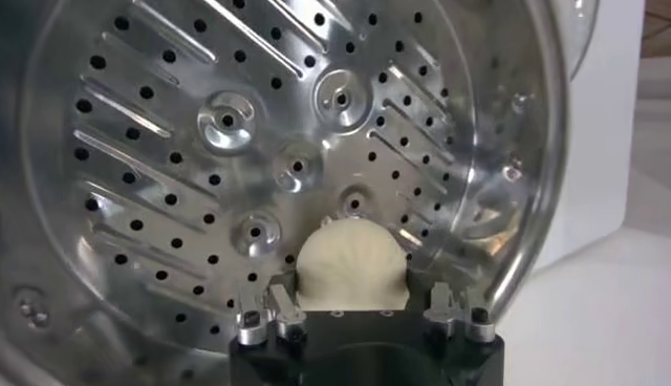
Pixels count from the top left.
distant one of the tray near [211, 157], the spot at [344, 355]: The tray near [211, 157]
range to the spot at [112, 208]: 19.4 cm
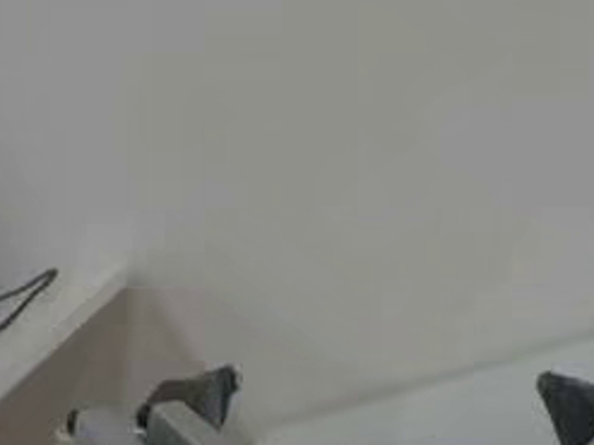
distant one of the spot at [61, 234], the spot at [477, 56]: The spot at [61, 234]
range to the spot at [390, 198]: 72.5 cm
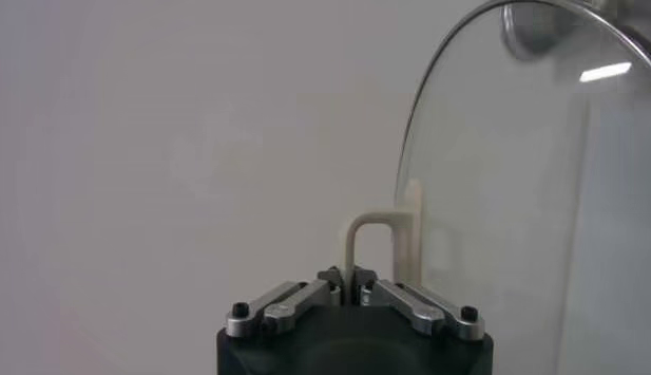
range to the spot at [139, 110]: 62.4 cm
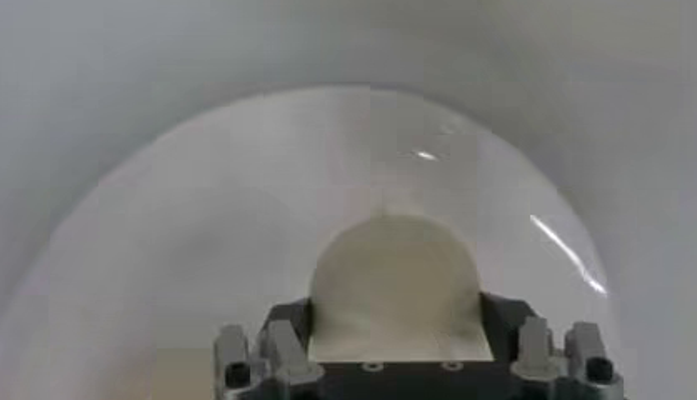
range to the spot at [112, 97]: 26.3 cm
